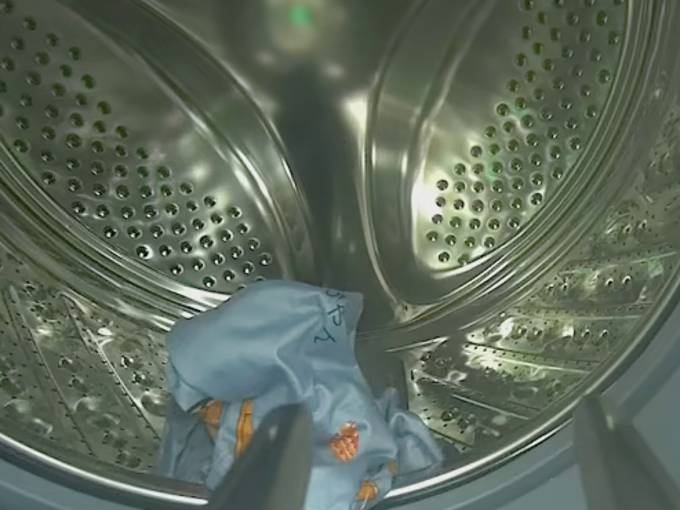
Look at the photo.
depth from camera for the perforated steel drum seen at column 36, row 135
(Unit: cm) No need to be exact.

52 centimetres

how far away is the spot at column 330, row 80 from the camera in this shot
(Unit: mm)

475 millimetres

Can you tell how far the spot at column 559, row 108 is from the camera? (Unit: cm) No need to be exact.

49 centimetres

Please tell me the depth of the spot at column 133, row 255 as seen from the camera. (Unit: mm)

552 millimetres

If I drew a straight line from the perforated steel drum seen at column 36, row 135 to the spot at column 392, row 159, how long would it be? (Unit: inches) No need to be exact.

10 inches

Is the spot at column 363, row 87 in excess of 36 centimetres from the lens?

Yes

